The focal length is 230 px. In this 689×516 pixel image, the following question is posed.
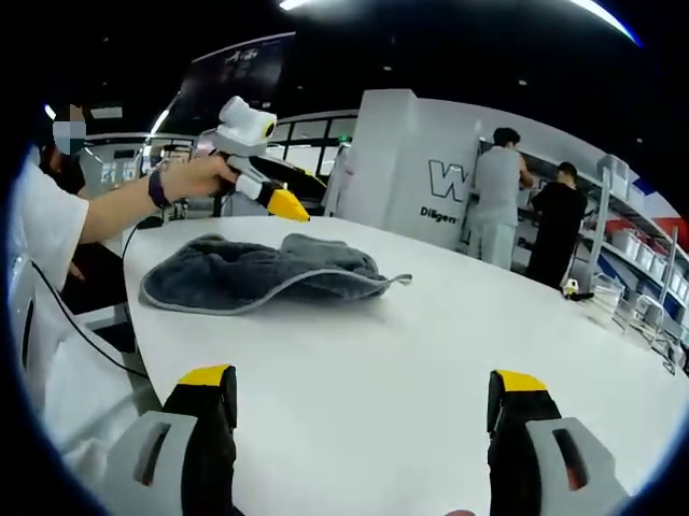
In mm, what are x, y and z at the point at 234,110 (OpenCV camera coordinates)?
(-155, -199, 203)

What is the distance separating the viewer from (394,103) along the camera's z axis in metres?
2.408

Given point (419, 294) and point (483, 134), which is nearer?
point (419, 294)

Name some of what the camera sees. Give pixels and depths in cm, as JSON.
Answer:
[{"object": "crumpled grey towel", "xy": [259, 274], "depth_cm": 26.9}, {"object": "white table", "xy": [431, 344], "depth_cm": 25.9}]

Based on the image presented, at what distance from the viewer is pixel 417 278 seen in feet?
1.669

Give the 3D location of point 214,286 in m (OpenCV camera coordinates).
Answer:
(-0.191, 0.024, 0.262)

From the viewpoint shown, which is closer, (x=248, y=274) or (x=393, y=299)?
(x=248, y=274)

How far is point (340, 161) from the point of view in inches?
105.14

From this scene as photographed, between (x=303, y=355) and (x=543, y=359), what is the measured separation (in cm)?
34.6

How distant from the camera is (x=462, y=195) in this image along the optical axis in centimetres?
244.1

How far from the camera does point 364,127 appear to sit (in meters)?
2.651

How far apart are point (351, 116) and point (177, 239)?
392.6 cm

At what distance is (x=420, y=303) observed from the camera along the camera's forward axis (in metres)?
0.378

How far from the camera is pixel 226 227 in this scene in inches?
24.76

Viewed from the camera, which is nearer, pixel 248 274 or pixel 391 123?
pixel 248 274

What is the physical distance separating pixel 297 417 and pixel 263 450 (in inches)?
1.52

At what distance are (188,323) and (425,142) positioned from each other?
304.8cm

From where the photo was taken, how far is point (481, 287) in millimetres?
554
